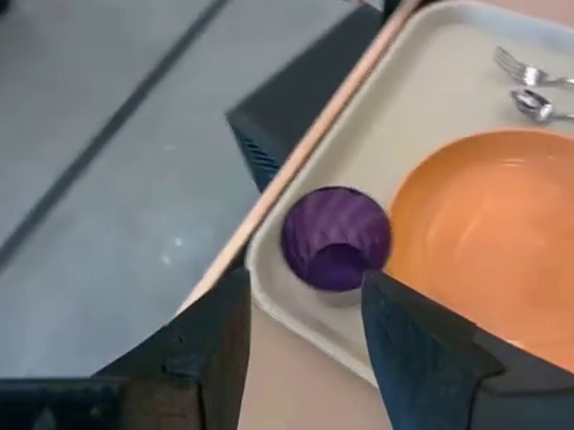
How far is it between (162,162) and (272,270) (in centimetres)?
131.4

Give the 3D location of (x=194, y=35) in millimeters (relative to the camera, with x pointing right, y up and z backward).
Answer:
(-427, 827, -2000)

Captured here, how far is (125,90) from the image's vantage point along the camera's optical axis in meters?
1.92

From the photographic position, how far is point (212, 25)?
2007 mm

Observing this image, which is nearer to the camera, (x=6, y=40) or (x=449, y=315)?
(x=449, y=315)

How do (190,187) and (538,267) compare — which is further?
(190,187)

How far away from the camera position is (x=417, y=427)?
0.253ft

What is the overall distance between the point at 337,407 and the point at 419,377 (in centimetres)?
39.3

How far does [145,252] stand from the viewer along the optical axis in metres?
1.52

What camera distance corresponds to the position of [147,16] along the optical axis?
2131mm

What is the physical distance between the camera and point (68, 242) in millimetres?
1610

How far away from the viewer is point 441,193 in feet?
1.62

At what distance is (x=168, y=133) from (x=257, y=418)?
58.61 inches

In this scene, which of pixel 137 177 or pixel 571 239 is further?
pixel 137 177

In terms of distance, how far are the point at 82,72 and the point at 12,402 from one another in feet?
7.61

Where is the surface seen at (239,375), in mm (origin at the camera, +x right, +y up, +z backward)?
(-10, -32, -88)

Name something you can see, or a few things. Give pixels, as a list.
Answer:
- cup (334, 239)

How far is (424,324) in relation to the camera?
0.250ft
